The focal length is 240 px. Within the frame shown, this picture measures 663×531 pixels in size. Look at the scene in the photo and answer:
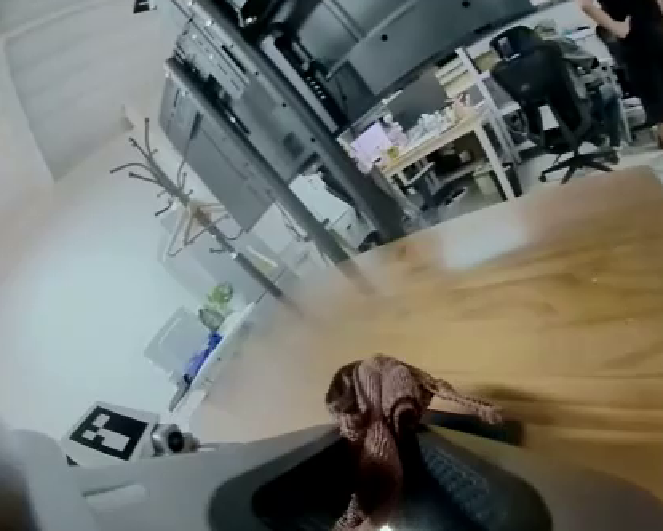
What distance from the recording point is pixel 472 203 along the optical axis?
2.113 metres

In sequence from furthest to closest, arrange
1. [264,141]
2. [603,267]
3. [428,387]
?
[264,141] > [603,267] > [428,387]

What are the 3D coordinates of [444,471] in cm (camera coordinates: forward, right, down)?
(5.7, 3.6, 7.0)

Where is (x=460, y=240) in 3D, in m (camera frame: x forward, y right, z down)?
(0.322, 0.186, -0.042)

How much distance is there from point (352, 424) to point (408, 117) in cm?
303.8

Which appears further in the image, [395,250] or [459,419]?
[395,250]

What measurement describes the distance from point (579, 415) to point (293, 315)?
23.75 inches

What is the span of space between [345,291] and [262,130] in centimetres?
51.5

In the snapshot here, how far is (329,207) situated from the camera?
2392 millimetres

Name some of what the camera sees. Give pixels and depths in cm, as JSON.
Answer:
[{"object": "cloth", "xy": [377, 399], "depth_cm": 8.7}]

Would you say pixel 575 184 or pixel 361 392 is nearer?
pixel 361 392

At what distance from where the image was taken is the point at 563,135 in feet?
3.483

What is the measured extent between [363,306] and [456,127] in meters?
1.929

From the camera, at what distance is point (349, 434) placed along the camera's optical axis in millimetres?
81

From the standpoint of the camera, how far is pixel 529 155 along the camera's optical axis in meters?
2.063

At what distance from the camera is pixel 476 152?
257.9 centimetres

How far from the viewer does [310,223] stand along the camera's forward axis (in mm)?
659

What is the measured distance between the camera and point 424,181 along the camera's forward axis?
1390 mm
